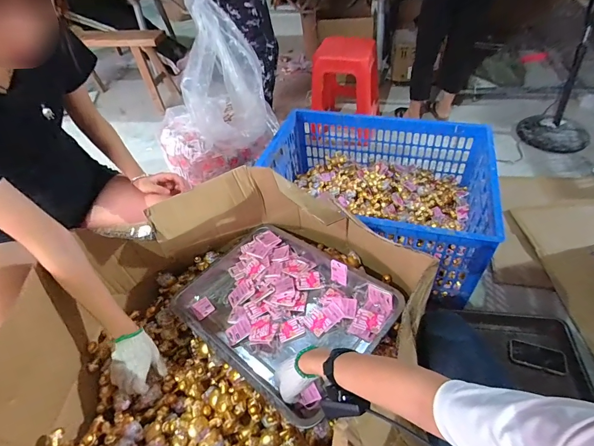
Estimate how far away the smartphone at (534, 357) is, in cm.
106.5
